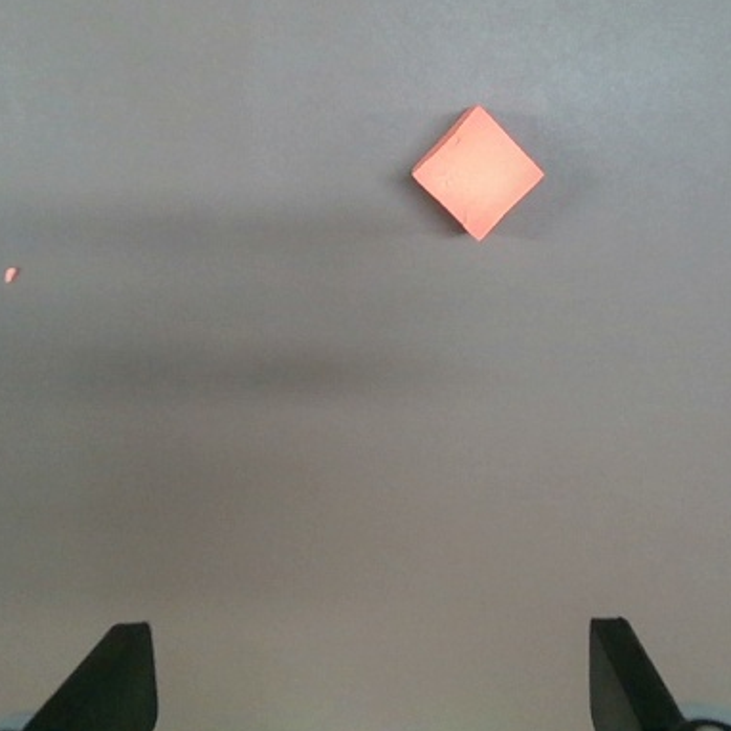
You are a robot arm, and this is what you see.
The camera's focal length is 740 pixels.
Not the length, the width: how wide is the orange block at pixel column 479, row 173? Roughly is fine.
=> 60 mm
